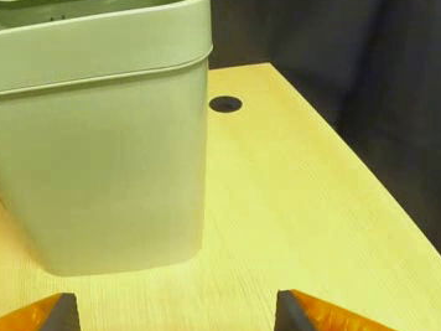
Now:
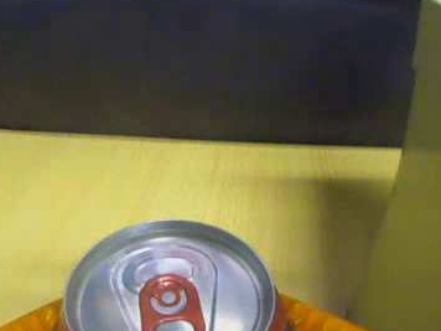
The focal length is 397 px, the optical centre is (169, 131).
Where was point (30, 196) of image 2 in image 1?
out of view
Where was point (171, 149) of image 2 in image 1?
out of view
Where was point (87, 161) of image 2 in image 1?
out of view
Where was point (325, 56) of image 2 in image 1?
hidden
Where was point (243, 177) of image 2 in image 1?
out of view
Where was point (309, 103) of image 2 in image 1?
hidden
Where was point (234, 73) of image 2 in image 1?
out of view
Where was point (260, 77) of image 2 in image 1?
out of view
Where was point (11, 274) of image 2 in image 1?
out of view
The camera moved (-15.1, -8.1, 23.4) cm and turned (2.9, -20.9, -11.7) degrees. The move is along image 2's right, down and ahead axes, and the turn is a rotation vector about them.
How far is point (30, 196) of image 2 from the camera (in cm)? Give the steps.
Same point in image 1: out of view, so can't triangulate
Estimated depth ≈ 49.8 cm
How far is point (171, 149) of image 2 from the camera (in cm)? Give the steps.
Same point in image 1: out of view, so can't triangulate
Estimated depth ≈ 56.6 cm
